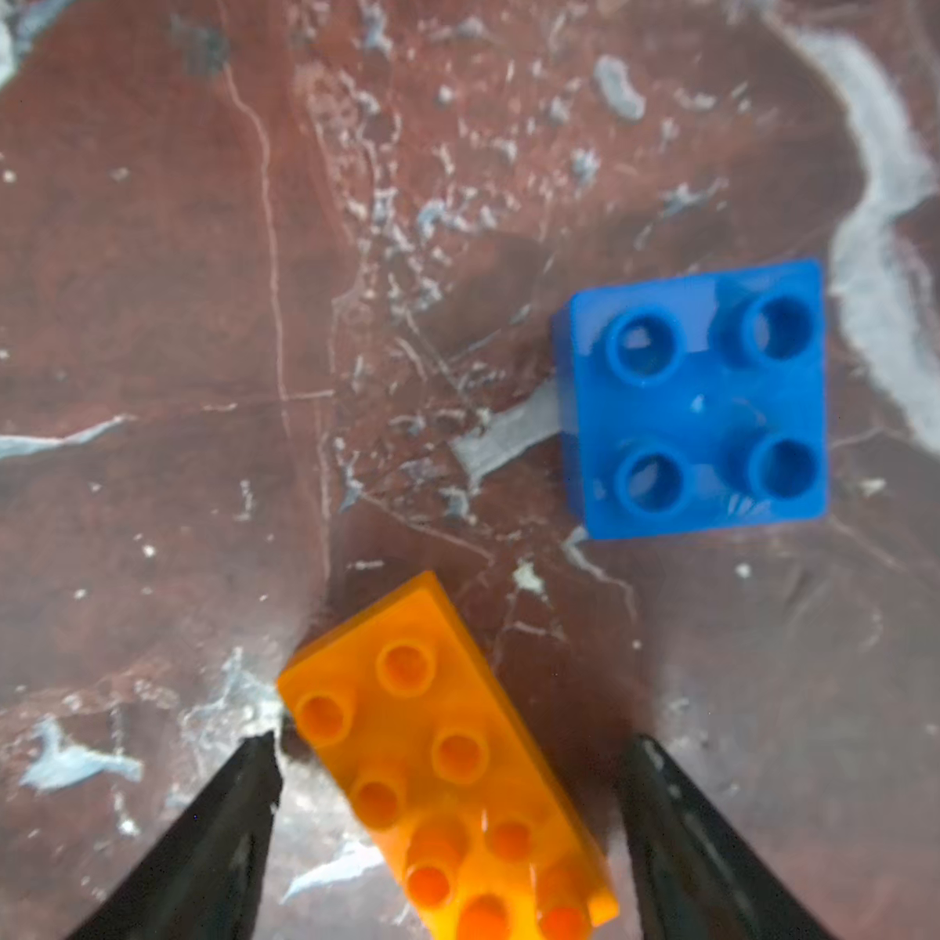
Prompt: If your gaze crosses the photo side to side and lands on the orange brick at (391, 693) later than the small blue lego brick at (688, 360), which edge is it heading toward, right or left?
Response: Left.

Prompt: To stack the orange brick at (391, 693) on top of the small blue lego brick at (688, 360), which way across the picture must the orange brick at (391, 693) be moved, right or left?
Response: Right.

